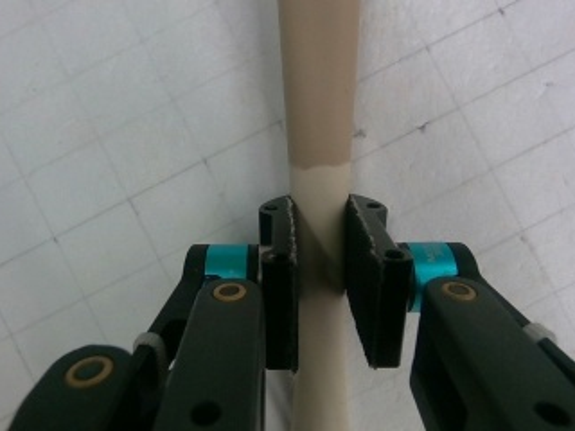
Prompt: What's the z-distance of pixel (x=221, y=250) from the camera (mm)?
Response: 81 mm

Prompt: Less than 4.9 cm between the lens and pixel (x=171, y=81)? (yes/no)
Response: No

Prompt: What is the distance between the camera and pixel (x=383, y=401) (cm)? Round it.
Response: 11 cm

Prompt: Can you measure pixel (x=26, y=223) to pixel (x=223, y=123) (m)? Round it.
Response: 0.06 m

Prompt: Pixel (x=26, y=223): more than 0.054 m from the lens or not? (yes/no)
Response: Yes

